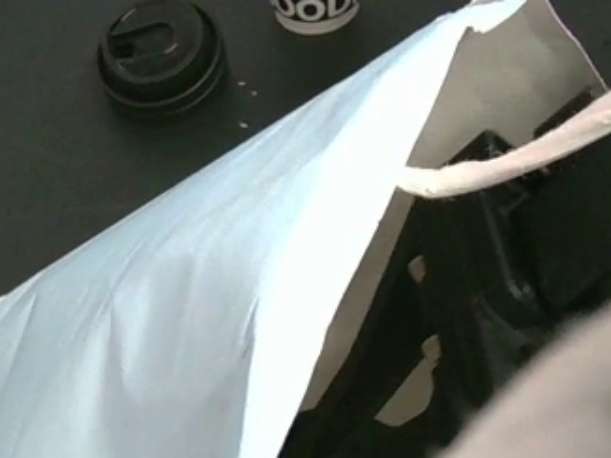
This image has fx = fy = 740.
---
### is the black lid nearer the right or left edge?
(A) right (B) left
B

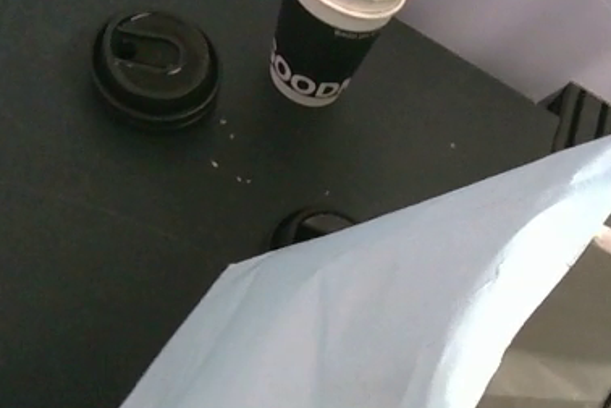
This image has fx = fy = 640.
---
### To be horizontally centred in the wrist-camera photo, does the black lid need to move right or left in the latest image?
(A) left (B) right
B

